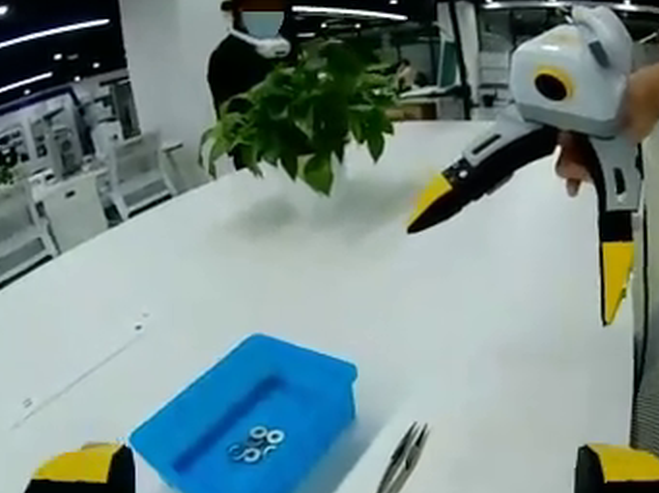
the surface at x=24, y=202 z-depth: 192.5 cm
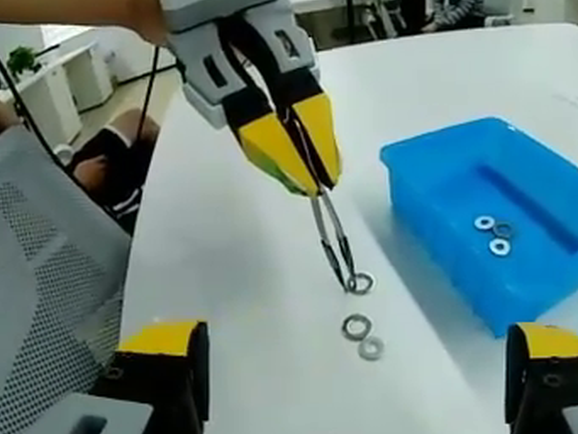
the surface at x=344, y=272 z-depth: 25.2 cm
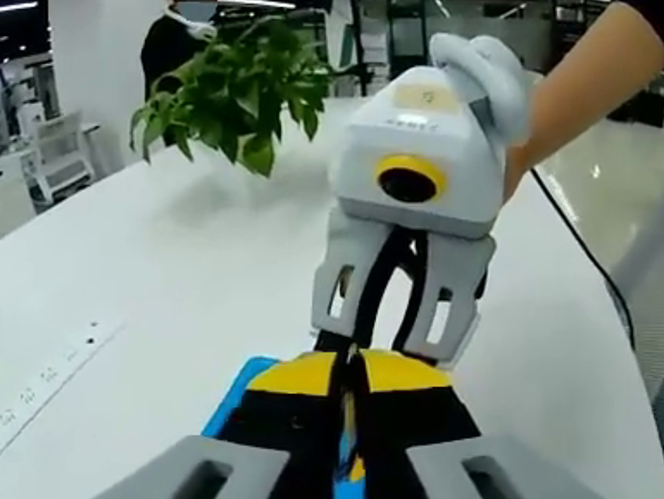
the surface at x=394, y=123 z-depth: 11.9 cm
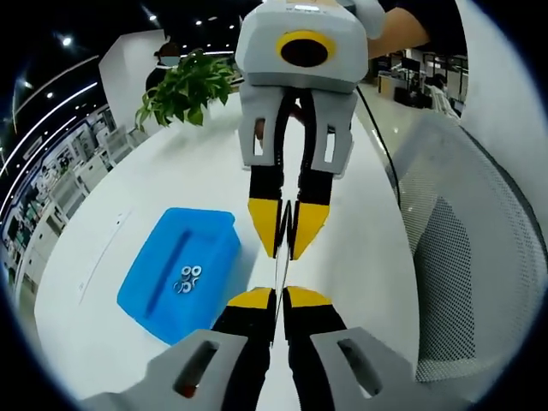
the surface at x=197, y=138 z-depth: 61.3 cm
